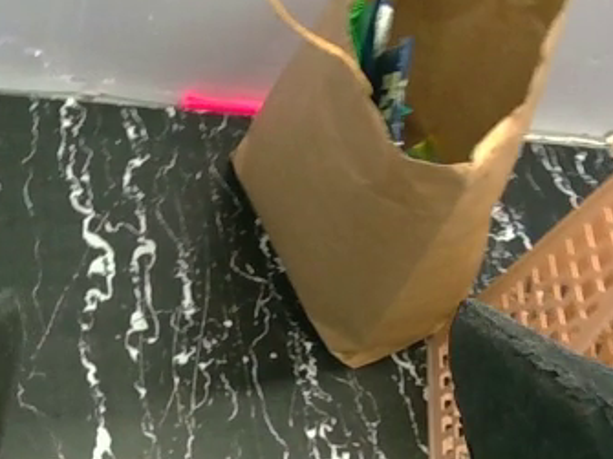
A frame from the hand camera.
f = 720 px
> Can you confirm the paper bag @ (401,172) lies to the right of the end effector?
yep
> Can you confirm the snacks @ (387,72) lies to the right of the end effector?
yep
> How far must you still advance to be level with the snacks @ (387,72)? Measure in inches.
approximately 11.9 in
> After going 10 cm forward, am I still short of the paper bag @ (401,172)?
yep
